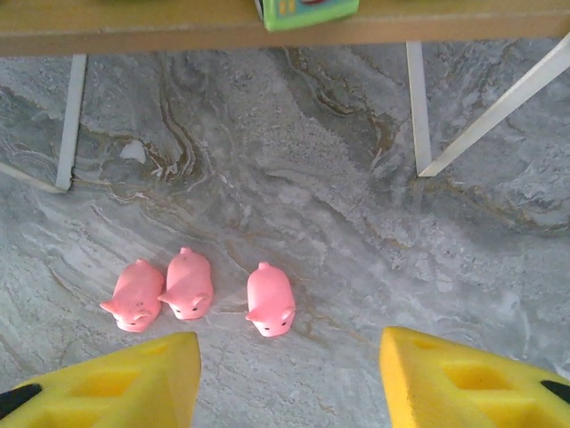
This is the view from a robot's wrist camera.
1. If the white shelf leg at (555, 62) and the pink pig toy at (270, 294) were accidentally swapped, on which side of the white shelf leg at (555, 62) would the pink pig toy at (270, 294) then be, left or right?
right
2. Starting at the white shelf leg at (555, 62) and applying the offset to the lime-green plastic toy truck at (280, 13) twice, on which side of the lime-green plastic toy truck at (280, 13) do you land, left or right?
left
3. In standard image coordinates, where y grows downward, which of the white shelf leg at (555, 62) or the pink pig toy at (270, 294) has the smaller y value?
the white shelf leg
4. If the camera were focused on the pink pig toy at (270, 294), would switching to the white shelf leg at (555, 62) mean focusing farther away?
no
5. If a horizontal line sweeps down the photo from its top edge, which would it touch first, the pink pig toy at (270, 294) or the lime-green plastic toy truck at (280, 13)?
the lime-green plastic toy truck
